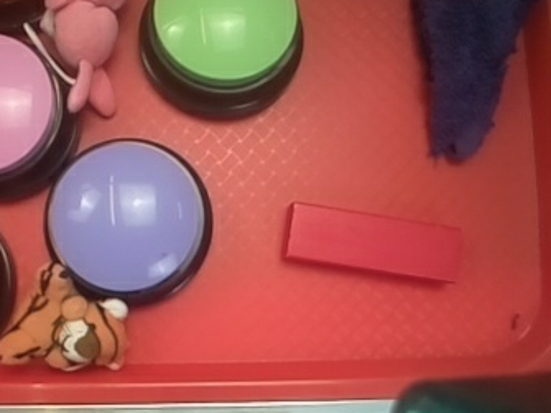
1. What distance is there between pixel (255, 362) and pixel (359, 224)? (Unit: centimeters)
Somewhere around 9.0 cm.
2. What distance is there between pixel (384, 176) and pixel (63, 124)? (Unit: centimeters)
Somewhere around 17.4 cm.
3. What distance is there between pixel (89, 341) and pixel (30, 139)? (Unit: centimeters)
Somewhere around 10.3 cm.
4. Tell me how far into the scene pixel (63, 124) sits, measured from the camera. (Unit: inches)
It's roughly 10.6 in from the lens.
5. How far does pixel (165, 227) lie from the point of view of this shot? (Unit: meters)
It's about 0.258 m away.
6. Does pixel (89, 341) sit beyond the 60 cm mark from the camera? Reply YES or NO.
NO
